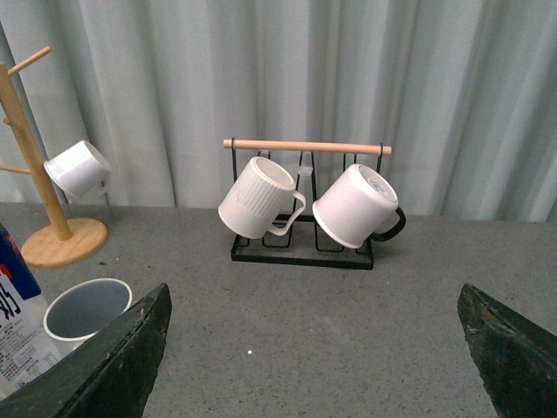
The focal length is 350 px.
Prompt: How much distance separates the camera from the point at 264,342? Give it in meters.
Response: about 0.422m

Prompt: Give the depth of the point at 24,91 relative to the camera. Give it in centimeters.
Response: about 59.0cm

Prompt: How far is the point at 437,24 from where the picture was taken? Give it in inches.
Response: about 21.5in

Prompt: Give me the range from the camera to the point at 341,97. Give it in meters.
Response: about 0.629m

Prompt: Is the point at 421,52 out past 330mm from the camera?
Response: yes

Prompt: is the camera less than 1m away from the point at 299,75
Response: yes

